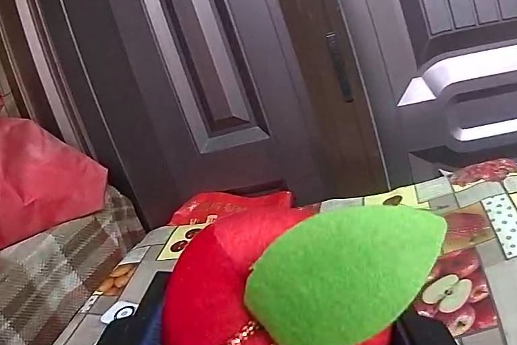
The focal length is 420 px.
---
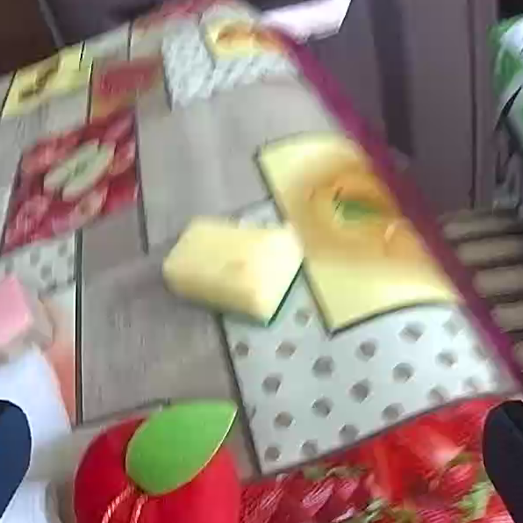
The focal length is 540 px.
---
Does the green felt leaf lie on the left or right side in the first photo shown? right
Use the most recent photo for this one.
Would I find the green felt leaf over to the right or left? left
